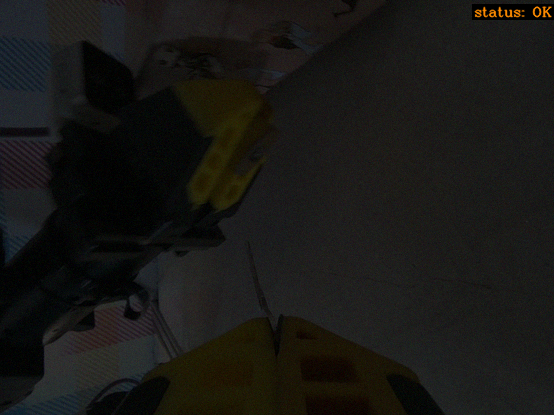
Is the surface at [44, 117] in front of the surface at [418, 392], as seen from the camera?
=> no
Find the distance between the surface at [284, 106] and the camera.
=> around 26 cm
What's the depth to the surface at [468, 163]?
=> around 14 cm
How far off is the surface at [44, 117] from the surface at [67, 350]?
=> around 47 cm
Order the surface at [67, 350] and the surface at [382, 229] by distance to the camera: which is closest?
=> the surface at [382, 229]
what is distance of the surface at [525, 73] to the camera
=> around 13 cm
